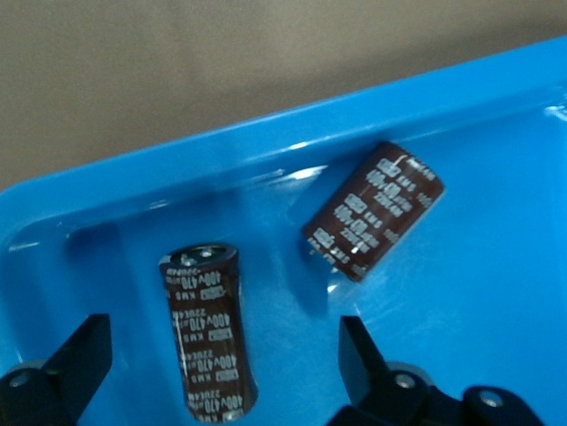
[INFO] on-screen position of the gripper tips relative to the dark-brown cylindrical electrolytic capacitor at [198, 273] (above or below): below
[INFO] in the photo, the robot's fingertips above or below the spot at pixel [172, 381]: above
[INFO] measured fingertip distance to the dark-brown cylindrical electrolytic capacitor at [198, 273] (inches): 1.9
